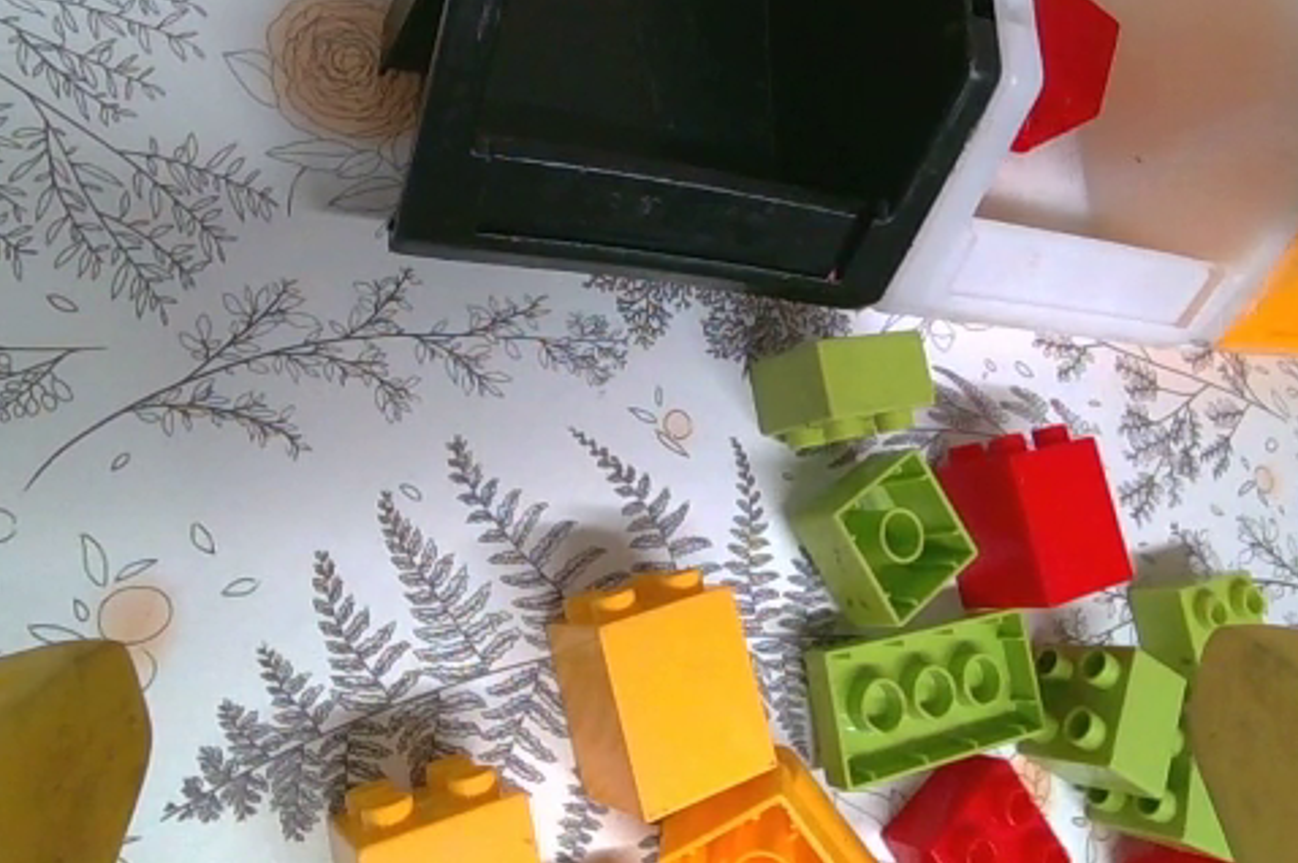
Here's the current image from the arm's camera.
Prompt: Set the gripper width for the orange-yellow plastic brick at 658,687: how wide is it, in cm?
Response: 4.1cm

